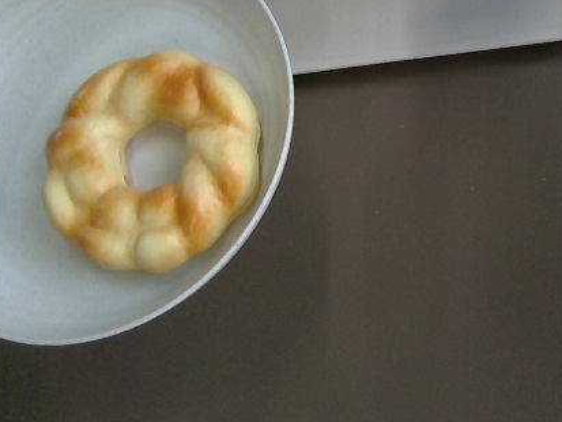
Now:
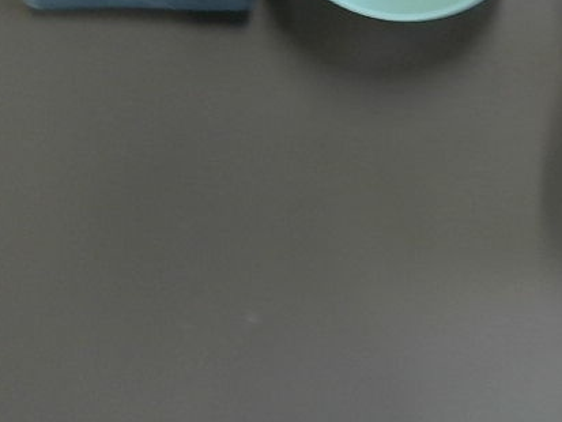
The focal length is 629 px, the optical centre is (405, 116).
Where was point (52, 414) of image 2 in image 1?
out of view
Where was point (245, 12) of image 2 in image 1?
out of view
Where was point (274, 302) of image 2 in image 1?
out of view
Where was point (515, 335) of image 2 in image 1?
out of view
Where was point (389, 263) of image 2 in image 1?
out of view
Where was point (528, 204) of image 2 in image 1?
out of view
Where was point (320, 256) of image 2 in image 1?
out of view
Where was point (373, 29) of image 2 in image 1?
out of view
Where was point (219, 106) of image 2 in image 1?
out of view
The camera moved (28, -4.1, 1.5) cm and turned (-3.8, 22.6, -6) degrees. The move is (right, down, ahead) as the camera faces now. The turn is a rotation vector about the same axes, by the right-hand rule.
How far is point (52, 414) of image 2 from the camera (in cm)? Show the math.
Same point in image 1: out of view, so can't triangulate
Depth by eye ≈ 33.9 cm
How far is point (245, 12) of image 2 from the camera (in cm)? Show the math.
Same point in image 1: out of view, so can't triangulate
Depth by eye ≈ 35.2 cm
